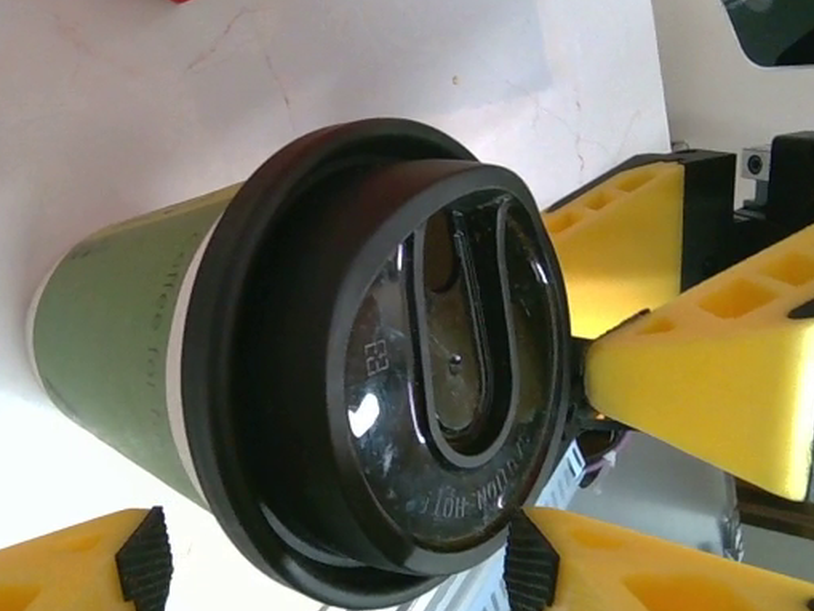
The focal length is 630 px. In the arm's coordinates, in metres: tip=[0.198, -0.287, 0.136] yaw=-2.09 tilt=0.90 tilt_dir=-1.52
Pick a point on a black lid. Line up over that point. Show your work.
Black lid: at (376, 394)
Where the gripper would land: (323, 534)
Error right in the picture ≈ 0.009 m
Error up in the picture ≈ 0.020 m
Picture right, in the arm's axes = (cos(yaw), sin(yaw)) = (cos(-2.09), sin(-2.09)) = (-0.496, -0.868)
Picture up, in the arm's axes = (-sin(yaw), cos(yaw)) = (0.868, -0.496)
Move = error right * picture right + error up * picture up = 0.009 * (-0.496, -0.868) + 0.020 * (0.868, -0.496) = (0.013, -0.018) m
Goal = tip + move = (0.198, -0.287) + (0.013, -0.018) = (0.211, -0.305) m
Length of the move = sqrt(0.013^2 + (-0.018)^2) = 0.022 m
Lined up before moving (within 0.02 m)? 0.022 >= 0.02, so no
